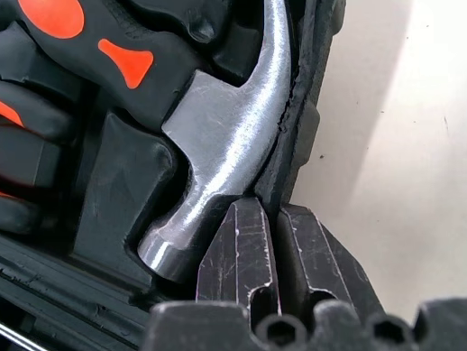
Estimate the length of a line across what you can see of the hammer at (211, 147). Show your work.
Physical size ≈ 7.3 cm
Edge pixels: (142, 260), (287, 25)
Size in pixels = sqrt((287 - 142)^2 + (260 - 25)^2) = 276 px
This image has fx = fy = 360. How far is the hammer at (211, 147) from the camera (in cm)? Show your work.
Distance from the camera = focal length * physical size / size in pixels = 360 * 7.3 / 276 = 9.5 cm
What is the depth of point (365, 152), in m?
0.13
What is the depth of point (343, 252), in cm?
6.8
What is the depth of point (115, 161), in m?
0.12
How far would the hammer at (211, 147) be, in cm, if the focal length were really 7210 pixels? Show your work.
Distance from the camera = focal length * physical size / size in pixels = 7210 * 7.3 / 276 = 190.7 cm
